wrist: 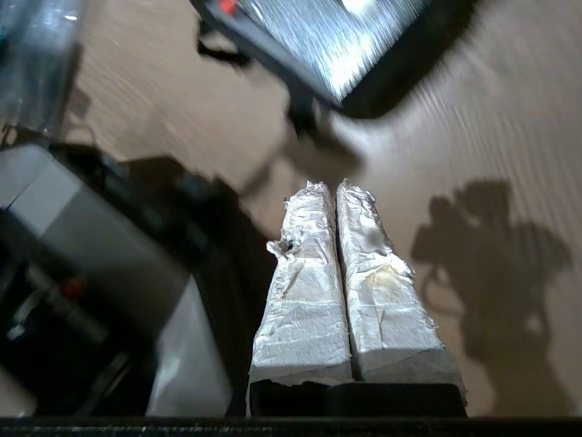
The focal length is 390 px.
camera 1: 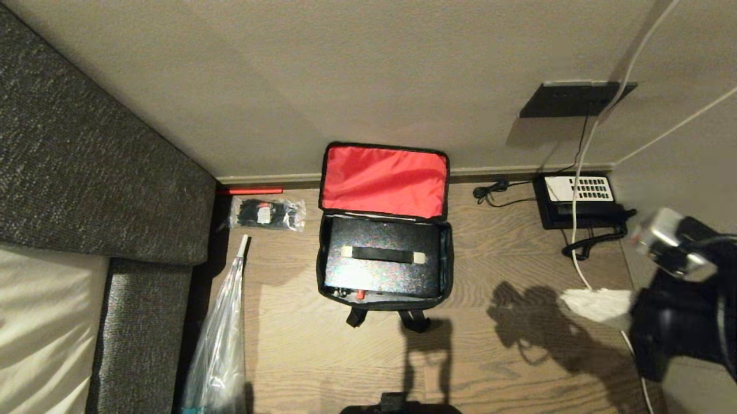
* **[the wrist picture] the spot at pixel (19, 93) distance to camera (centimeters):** 70
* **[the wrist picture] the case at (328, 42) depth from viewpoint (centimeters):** 42
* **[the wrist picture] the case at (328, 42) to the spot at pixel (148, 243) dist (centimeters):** 29
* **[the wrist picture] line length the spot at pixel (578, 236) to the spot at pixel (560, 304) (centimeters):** 10
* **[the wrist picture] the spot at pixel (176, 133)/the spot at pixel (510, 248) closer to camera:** spot at pixel (510, 248)
